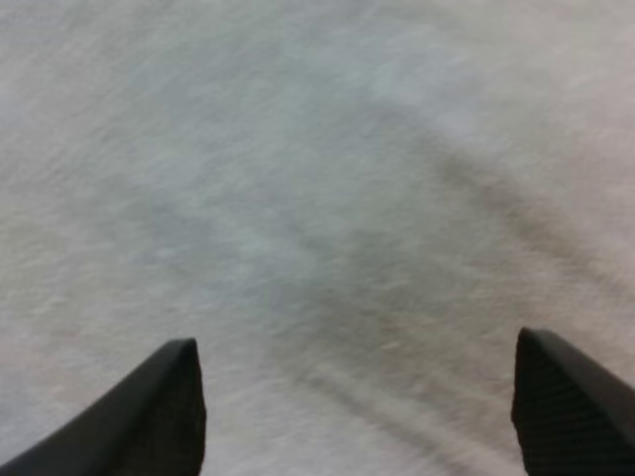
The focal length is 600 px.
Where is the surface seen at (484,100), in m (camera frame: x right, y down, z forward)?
(0.085, -0.078, 0.322)

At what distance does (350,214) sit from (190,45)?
5.16 inches

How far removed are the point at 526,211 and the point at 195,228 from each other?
0.172m

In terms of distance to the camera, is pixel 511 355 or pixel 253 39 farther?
pixel 253 39

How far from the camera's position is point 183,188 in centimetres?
32.4

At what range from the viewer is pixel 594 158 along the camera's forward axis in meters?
0.314

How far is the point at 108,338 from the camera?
313mm

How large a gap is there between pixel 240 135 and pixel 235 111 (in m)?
0.014

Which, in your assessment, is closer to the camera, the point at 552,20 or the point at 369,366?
the point at 369,366

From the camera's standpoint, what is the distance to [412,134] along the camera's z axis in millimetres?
322

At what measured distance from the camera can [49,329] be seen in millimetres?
315

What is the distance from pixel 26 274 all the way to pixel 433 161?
0.222 meters

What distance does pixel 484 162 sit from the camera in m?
0.317

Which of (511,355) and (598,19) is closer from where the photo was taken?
(511,355)

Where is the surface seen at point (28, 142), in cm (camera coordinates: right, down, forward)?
(-16.2, -5.7, 33.3)

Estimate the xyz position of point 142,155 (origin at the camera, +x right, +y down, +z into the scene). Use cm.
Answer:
(-9.9, -5.0, 32.8)

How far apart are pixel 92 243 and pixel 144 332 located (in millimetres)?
56

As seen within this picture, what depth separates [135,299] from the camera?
0.316 metres

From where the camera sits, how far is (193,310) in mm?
313

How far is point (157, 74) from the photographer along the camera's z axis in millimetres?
335

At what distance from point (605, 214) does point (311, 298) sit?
0.512 feet
